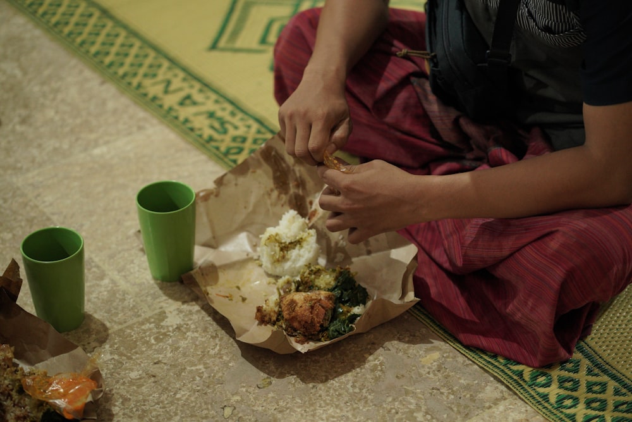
1. How far into the scene is the fried chicken piece at [307, 311], counting from the camera (metres)? A rough figure will do.
About 1.1 metres
2. Give the depth of the brown paper food wrapper at [264, 210] relative to the camera. I need it in metres. A rough figure will do.
About 1.3 metres
3. depth from camera for the tall green cup at [55, 275]
I need it in metres. A rough figure will do.
About 1.1 metres
